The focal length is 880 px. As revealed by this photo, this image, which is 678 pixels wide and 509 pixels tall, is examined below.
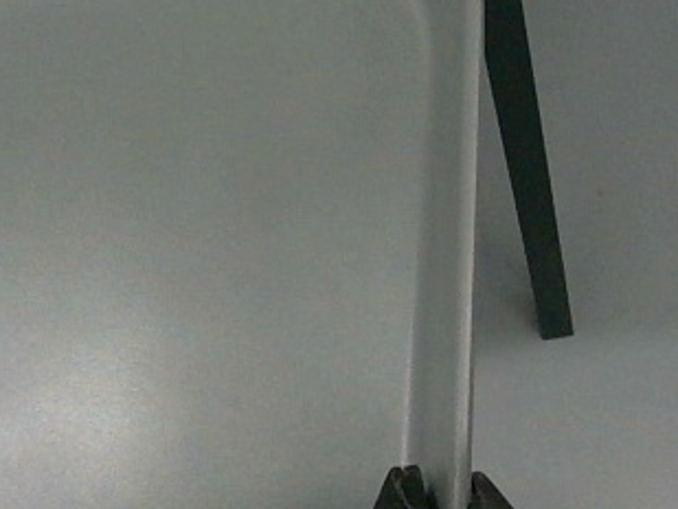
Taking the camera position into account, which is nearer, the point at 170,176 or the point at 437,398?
the point at 437,398

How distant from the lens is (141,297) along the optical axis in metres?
0.121

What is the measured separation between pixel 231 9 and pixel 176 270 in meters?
0.043

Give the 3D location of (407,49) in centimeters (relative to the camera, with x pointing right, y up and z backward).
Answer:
(1.0, 2.9, -12.8)

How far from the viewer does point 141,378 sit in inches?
4.57

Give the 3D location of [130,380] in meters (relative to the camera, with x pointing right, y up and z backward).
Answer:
(-0.028, -0.017, -0.116)

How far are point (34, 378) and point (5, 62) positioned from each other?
5.5cm

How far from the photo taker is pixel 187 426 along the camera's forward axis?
0.112 metres

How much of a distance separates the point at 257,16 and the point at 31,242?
48mm

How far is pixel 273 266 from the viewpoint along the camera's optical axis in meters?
0.119

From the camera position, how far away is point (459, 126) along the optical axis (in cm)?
10.7

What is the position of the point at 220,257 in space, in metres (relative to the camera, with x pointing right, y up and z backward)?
(-0.016, -0.001, -0.121)

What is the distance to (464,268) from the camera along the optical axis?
0.324 feet

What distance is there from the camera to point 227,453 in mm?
110

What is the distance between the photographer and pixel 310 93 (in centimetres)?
12.9

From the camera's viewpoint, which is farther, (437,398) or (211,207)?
(211,207)

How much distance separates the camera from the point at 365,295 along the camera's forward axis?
11.5cm

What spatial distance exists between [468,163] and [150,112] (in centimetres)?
5.3

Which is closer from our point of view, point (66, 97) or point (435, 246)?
point (435, 246)
